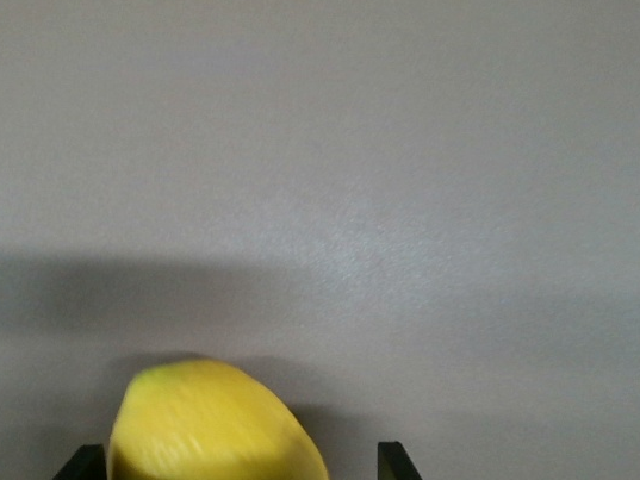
Prompt: So how far away from us is the lemon at pixel x=217, y=465 in this picture (meters)?
Response: ~0.13 m.

